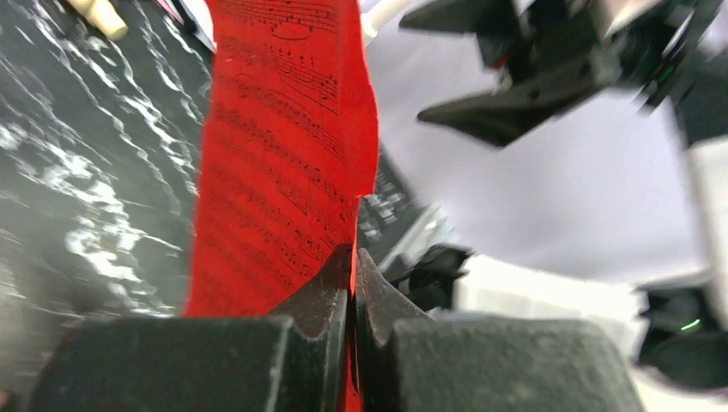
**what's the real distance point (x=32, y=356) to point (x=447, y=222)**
about 63.7 cm

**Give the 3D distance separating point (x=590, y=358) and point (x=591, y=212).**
about 73.5 cm

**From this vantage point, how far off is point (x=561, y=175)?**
about 64.7 cm

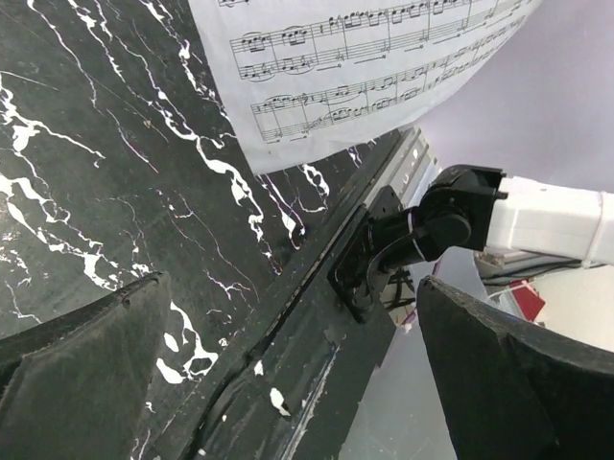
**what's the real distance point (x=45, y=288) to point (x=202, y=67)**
about 23.3 cm

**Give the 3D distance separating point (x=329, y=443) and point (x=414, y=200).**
about 37.7 cm

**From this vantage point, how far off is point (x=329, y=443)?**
about 35.4 cm

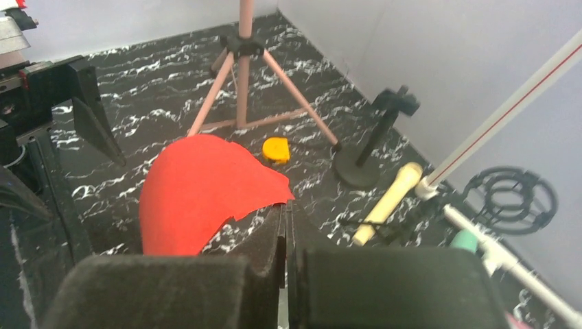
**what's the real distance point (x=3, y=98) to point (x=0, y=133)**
about 3.2 cm

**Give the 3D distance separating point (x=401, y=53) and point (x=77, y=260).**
about 75.7 cm

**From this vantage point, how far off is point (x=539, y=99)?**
about 48.8 cm

